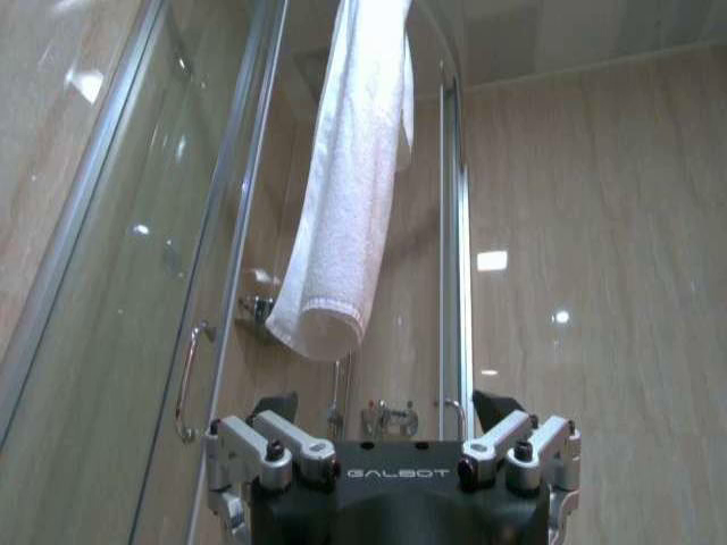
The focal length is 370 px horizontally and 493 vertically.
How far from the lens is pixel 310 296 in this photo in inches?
22.47

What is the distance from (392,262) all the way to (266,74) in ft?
2.58

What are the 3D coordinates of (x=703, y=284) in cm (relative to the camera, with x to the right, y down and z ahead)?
(112.1, 1.4, 122.7)

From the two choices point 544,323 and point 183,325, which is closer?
point 183,325

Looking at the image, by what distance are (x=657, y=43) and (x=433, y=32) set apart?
1.12m

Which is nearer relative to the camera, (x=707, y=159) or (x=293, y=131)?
(x=707, y=159)

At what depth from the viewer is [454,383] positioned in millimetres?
898

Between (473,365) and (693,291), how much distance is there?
29.28 inches

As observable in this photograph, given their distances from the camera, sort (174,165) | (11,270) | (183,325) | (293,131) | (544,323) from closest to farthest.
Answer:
(183,325) < (11,270) < (174,165) < (544,323) < (293,131)

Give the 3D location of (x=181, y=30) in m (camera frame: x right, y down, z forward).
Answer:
(-0.597, -0.598, 1.175)

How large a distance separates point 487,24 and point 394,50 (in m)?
0.97

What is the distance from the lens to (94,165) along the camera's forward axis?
877 mm

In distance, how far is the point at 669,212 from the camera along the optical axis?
1346mm

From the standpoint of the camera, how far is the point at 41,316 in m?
0.75

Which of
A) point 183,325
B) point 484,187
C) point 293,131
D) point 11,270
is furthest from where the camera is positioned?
point 293,131

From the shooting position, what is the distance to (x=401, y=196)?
1.62 meters

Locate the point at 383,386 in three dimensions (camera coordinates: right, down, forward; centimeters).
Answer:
(5.8, 29.6, 136.0)

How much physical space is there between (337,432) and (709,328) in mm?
1241

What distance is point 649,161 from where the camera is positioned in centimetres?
143.7

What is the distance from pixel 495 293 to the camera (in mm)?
1405

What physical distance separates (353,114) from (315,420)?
944mm

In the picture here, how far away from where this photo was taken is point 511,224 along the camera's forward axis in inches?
58.83
